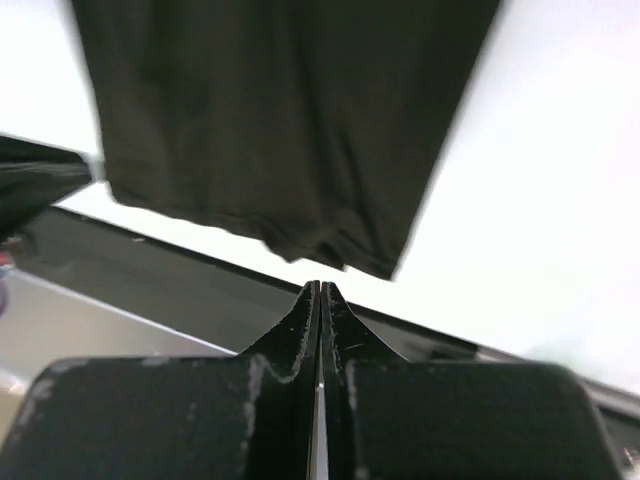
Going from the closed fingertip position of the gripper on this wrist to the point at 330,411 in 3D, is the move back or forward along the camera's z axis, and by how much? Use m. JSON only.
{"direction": "back", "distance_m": 0.096}

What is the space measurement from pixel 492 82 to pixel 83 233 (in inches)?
14.17

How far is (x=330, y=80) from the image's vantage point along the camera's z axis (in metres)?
0.22

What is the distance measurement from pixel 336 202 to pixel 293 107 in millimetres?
64

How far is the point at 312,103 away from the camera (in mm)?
222

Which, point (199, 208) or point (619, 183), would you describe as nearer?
point (619, 183)

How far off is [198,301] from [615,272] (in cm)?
33.6

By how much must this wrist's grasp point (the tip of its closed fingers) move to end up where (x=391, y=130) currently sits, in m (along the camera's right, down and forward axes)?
(0.040, -0.076, 0.073)

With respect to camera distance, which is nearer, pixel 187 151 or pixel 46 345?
pixel 187 151

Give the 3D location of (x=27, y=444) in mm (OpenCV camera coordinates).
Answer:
(-24, 17, 31)

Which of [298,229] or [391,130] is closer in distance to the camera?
[391,130]

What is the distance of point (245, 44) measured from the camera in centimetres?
21.8

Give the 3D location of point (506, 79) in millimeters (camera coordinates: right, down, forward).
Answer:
(93, -78, 198)

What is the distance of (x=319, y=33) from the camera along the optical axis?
20.0cm

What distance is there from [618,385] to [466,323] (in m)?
0.13

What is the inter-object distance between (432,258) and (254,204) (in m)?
0.13

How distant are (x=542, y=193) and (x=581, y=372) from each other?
0.565 ft

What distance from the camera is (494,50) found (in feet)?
0.63

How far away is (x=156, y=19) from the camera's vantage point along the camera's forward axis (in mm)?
225

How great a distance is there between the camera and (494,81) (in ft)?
0.66

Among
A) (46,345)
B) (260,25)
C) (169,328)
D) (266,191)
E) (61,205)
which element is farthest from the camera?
(46,345)

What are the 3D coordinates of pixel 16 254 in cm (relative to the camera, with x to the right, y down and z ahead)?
(-32.7, 2.2, 41.9)

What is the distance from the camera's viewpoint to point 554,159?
0.22m

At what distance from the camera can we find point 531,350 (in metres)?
0.31

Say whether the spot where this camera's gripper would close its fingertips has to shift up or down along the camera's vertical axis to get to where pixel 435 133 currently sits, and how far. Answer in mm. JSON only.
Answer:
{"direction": "up", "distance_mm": 73}

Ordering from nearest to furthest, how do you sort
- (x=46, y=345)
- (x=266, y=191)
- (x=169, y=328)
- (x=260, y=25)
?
(x=260, y=25), (x=266, y=191), (x=169, y=328), (x=46, y=345)

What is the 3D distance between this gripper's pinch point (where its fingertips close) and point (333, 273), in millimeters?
166
